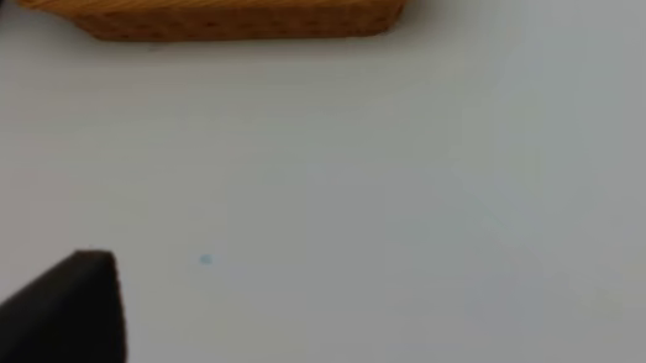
[request] left shift needed to align gripper with the light basket seen at (225, 12)?
(A) No
(B) Yes
[reply] (B) Yes
[request] What is the forward (approach-axis) distance from the jaw tips to the light basket seen at (225, 12)?
(A) 16.1 inches
(B) 1.8 inches
(C) 3.7 inches
(D) 7.7 inches
[reply] (A) 16.1 inches
